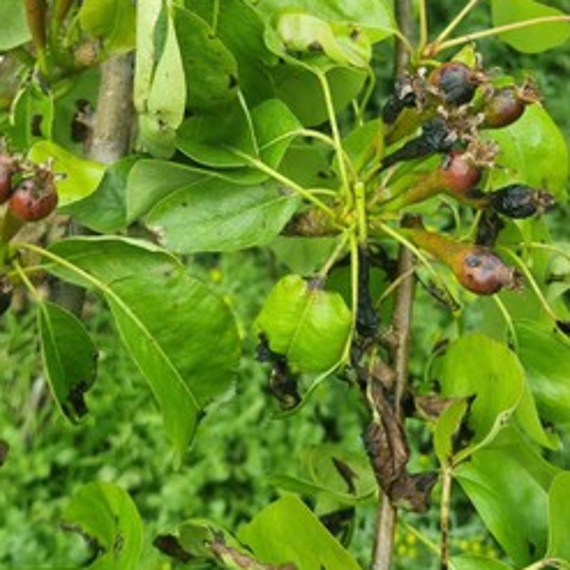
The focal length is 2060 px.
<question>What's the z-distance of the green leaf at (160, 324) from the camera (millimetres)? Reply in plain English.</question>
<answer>Somewhere near 672mm.</answer>
